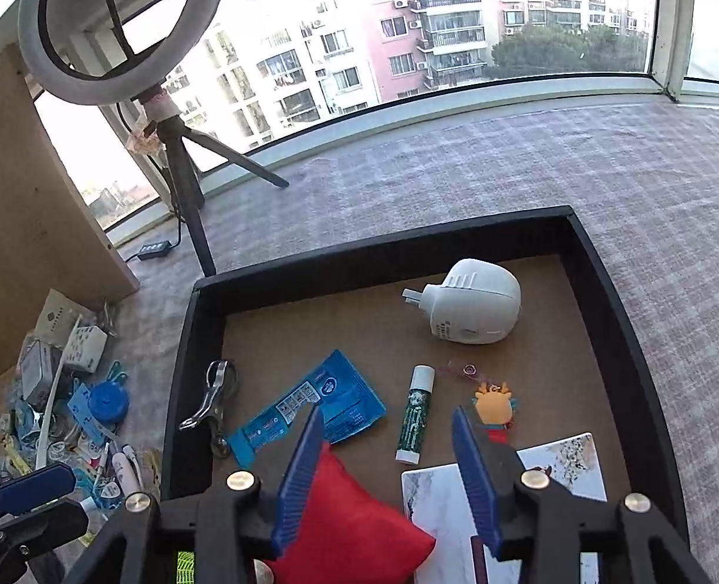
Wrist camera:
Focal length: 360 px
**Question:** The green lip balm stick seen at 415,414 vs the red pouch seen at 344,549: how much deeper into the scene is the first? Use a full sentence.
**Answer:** From the viewpoint, the green lip balm stick seen at 415,414 is farther than the red pouch seen at 344,549 by approximately 3.0 inches.

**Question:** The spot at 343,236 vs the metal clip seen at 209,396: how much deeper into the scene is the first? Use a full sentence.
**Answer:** From the viewpoint, the spot at 343,236 is farther than the metal clip seen at 209,396 by approximately 4.2 inches.

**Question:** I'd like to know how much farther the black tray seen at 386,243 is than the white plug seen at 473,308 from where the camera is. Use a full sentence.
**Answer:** With the white plug seen at 473,308 set to zero depth, the black tray seen at 386,243 sits at 2.3 inches.

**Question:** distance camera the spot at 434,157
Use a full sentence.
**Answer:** The estimated depth of the spot at 434,157 from the camera is 16.6 inches.

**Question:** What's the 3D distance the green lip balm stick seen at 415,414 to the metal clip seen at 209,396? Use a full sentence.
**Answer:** The 3D distance between the green lip balm stick seen at 415,414 and the metal clip seen at 209,396 comes to 6.5 inches.

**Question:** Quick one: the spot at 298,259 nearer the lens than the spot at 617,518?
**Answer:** nope

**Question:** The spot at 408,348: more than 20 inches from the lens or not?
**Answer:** nope

